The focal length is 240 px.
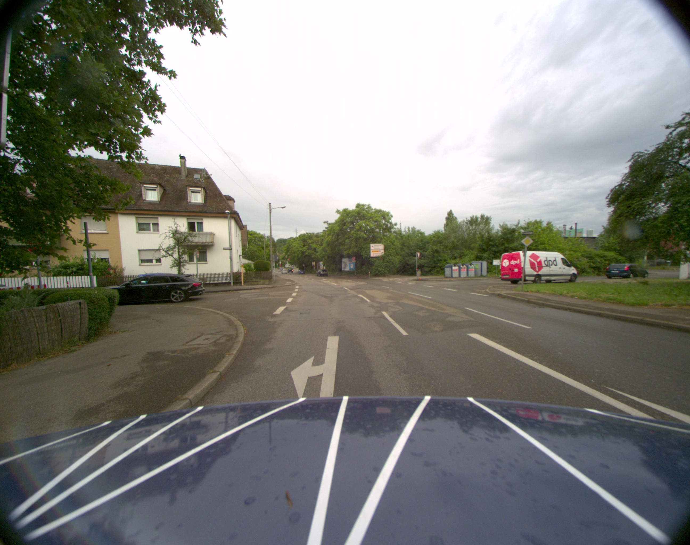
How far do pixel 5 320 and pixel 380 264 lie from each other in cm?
3190

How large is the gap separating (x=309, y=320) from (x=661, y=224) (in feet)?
47.4

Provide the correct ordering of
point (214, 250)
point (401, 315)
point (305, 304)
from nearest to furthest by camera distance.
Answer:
point (401, 315) → point (305, 304) → point (214, 250)

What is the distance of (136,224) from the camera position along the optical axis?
21264 millimetres

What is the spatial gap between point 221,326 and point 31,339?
3461 mm

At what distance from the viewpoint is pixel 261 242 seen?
74.9 m

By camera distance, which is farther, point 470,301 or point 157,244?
point 157,244

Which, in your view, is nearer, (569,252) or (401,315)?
(401,315)

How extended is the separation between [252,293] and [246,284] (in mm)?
4002

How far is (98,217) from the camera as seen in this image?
253 inches

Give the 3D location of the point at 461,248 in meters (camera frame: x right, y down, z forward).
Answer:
(17.99, -4.21, 37.73)

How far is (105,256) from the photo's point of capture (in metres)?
20.7

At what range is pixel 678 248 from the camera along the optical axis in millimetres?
9453

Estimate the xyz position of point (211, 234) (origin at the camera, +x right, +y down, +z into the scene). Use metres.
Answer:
(-12.40, -3.74, 22.26)

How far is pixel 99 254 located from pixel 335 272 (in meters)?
38.8

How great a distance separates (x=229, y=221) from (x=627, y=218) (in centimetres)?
2764

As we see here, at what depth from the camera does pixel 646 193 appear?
11099 millimetres

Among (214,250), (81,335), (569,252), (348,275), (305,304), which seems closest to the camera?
(81,335)

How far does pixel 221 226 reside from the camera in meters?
23.3

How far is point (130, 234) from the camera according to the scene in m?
21.0

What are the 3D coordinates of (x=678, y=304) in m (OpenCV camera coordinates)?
(10.44, 0.92, 7.61)

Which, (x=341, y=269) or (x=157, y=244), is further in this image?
(x=341, y=269)

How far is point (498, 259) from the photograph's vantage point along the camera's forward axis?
32.5 meters
